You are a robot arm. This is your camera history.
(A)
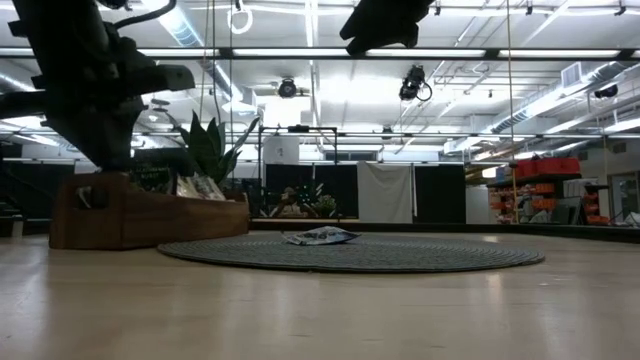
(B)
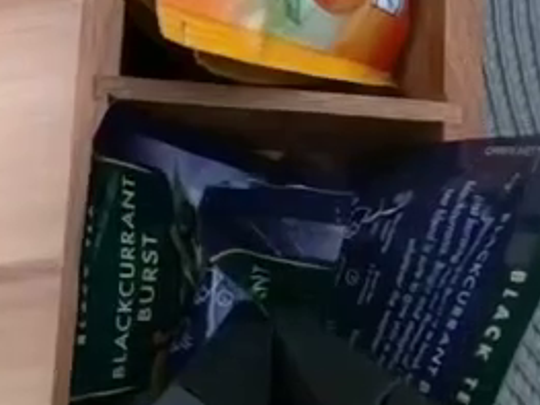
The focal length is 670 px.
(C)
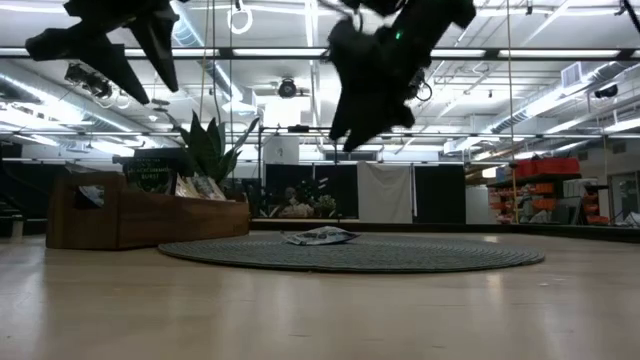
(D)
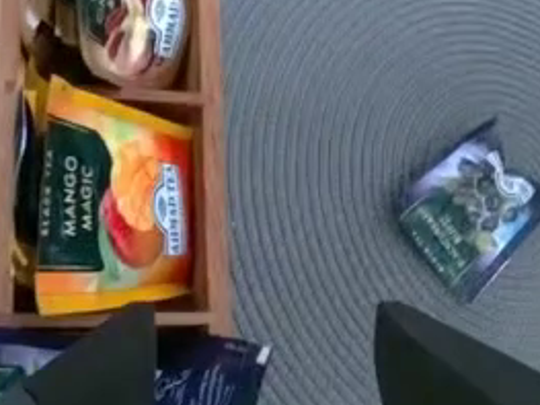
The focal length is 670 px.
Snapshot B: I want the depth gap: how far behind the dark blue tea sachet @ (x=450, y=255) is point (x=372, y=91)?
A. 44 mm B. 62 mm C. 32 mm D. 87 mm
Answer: C.
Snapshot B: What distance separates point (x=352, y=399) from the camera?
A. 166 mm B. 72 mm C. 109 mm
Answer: B.
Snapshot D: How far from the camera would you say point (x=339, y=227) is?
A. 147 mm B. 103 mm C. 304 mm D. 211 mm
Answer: C.
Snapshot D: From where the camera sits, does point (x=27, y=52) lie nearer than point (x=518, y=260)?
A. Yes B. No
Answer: A.
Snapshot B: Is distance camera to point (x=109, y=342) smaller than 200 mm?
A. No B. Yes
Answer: B.
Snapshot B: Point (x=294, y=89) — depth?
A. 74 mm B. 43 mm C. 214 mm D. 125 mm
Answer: D.
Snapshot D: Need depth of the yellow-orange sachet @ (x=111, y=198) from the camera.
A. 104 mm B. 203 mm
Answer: B.
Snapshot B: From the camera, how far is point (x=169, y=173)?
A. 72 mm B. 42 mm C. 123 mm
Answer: C.
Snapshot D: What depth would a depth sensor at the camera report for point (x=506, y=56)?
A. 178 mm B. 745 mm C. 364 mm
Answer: C.
